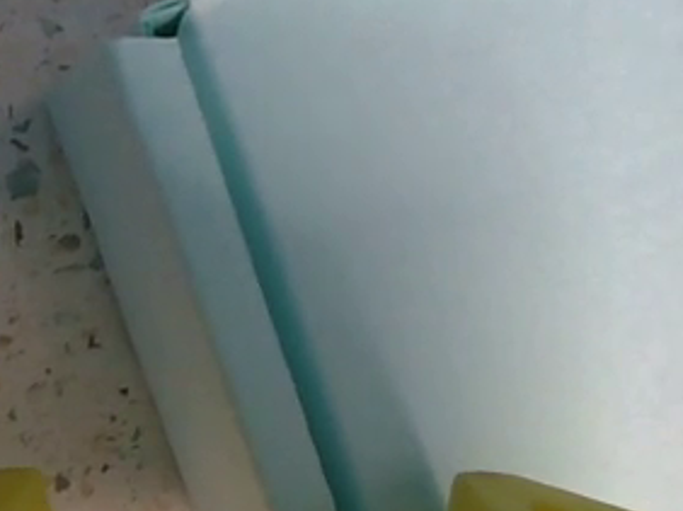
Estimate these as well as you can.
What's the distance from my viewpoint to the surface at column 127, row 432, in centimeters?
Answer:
~12.3 cm
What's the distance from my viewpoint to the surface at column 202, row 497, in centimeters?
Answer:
~12.1 cm
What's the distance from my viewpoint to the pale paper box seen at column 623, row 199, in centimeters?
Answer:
~11.3 cm
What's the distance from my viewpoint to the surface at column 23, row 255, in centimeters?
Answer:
~11.7 cm
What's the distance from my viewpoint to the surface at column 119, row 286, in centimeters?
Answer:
~11.9 cm
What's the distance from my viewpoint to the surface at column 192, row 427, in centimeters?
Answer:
~11.1 cm
